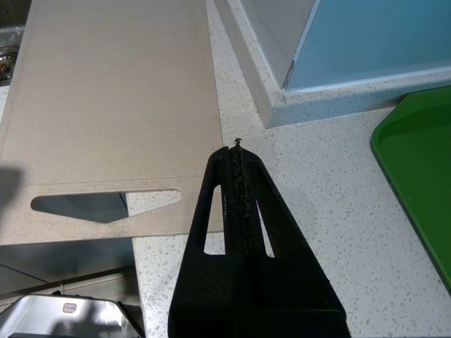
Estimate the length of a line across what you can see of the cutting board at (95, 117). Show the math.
Actual size ≈ 25.5 cm
Endpoints: (2, 118), (219, 117)
Apparent size = √((219 − 2)² + (118 − 117)²) = 217 px
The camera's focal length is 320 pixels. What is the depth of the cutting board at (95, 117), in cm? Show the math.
Distance from the camera = focal length × actual size / apparent size = 320 × 25.5 / 217 = 37.6 cm
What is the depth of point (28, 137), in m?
0.362
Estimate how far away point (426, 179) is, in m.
0.368
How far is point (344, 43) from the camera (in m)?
0.308
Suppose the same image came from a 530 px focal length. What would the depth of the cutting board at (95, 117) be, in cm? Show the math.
Distance from the camera = focal length × actual size / apparent size = 530 × 25.5 / 217 = 62.3 cm
